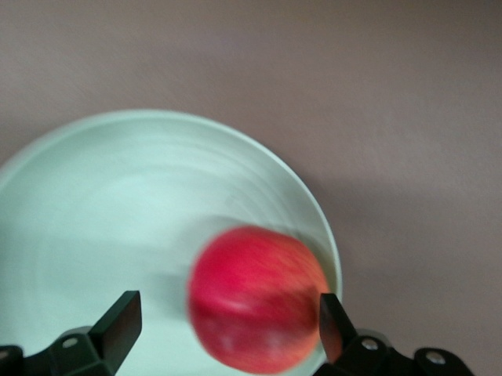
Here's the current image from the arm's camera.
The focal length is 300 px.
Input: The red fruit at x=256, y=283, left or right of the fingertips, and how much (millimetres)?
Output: right by 13
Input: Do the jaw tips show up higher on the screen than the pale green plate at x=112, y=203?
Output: No.
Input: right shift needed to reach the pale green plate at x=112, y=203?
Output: No.
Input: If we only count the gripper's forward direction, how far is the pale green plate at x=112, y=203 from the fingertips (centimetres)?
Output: 4
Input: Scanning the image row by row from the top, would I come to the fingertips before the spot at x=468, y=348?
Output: Yes.
